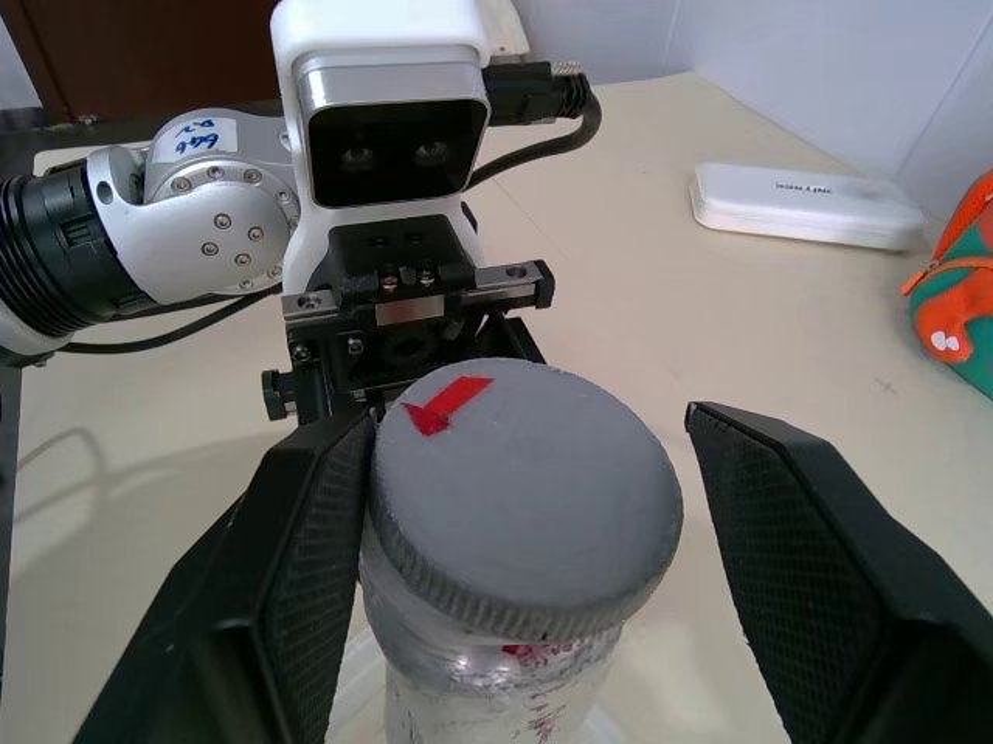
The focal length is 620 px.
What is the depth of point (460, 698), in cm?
9.4
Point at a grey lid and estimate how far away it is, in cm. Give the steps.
Position in the image: (529, 518)
Edges: (375, 465), (677, 540)
Span in pixels = √((677 - 375)² + (540 - 465)²) = 311 px
Real span ≈ 4.2 cm
Depth = focal length × real span / span in pixels = 620 × 4.2 / 311 = 8.4 cm
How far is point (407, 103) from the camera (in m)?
0.123
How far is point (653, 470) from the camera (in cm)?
8.8
